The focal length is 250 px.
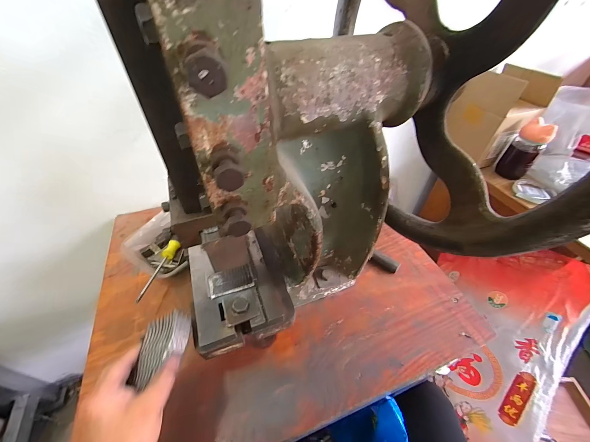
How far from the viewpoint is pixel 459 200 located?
0.910ft

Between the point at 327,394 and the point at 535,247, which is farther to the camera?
the point at 327,394

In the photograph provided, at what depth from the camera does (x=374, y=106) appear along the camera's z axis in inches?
9.33

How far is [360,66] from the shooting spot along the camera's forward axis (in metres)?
0.215

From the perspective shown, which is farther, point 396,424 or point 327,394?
point 396,424

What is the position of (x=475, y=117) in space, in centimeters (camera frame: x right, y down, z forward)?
(51.2, -29.2, 70.5)

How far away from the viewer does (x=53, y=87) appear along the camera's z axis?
16.82 inches

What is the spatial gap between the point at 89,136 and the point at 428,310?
760mm

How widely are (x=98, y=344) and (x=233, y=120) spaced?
1.370 feet

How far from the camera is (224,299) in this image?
32.1cm

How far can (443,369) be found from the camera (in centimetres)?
47.6

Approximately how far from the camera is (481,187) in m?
0.255

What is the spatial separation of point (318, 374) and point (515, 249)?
285 mm

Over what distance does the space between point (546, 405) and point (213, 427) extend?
0.785 m

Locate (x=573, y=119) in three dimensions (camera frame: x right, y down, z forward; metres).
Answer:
(0.788, -0.288, 0.705)

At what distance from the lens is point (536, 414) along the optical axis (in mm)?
599

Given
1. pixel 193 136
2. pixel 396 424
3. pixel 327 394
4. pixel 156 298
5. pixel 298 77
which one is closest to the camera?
pixel 193 136

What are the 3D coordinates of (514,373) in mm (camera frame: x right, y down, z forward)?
(553, 383, 627)

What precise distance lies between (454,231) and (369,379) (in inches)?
9.20

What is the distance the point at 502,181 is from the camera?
2.170ft

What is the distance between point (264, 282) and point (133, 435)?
18.9 centimetres

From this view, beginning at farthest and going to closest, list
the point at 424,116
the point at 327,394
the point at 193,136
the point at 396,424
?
the point at 396,424 → the point at 327,394 → the point at 424,116 → the point at 193,136

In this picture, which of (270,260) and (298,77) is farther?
(270,260)
